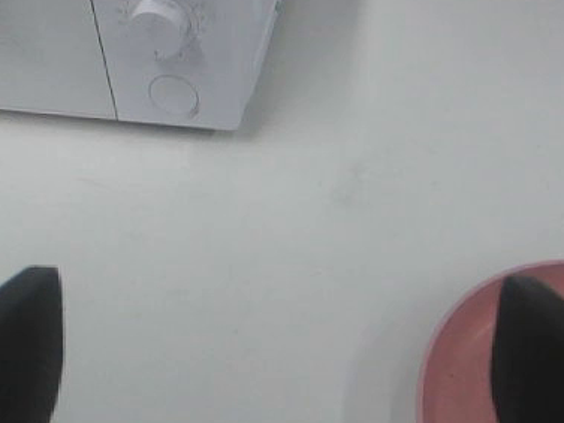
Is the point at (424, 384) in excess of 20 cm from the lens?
yes
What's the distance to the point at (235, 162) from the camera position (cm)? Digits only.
54.5
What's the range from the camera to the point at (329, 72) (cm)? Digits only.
61.0
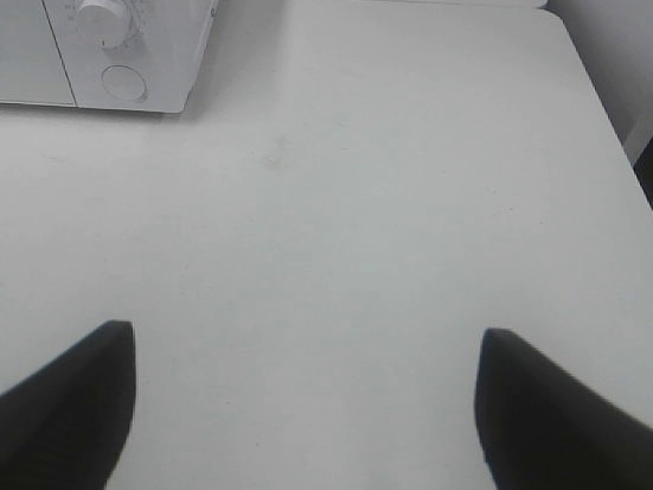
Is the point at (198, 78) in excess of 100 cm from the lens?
no
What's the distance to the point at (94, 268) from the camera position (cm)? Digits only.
42.5
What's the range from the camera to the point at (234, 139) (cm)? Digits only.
51.7
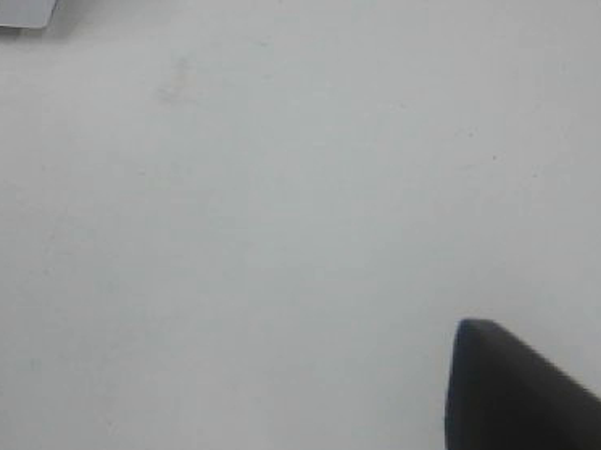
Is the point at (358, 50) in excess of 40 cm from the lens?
yes
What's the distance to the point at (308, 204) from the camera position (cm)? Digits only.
45.4
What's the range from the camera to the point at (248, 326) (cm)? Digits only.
40.2
